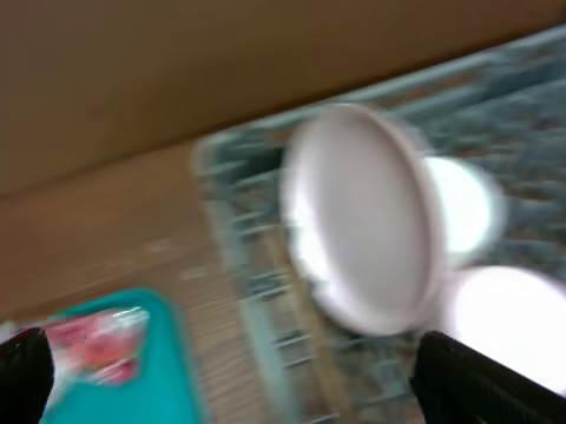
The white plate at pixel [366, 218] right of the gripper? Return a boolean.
true
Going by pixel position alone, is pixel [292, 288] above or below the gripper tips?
Above.
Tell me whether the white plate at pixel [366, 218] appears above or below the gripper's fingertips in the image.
Above.
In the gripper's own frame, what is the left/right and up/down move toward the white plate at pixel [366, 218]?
Right: 10.8 centimeters / down: 6.5 centimeters.
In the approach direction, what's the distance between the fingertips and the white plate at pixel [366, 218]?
Approximately 21.1 centimeters.
